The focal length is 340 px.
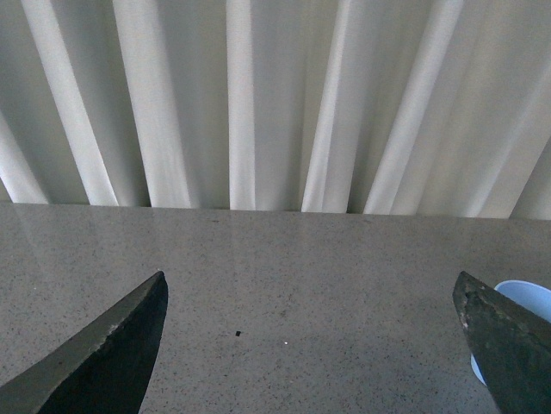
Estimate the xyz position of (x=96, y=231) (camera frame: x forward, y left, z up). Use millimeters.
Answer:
(590, 307, -34)

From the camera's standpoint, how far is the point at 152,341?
3.50 inches

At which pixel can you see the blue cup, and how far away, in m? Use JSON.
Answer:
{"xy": [527, 297], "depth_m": 0.348}

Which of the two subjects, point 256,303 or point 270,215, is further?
point 270,215

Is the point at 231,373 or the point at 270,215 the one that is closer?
the point at 231,373

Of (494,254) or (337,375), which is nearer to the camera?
(337,375)

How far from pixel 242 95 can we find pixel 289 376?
383mm

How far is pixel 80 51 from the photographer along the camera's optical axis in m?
0.495

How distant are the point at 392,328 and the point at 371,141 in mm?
318

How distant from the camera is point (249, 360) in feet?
1.254

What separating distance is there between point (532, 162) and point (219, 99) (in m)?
0.537

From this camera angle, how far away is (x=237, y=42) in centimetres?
46.6

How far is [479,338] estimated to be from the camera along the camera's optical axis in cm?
8.8

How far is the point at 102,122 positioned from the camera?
55.7cm

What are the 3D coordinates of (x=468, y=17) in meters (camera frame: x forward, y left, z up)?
(0.457, -0.260, 0.261)

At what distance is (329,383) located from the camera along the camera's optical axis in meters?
0.359

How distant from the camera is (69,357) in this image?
6.6cm

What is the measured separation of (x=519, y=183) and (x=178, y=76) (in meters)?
0.604
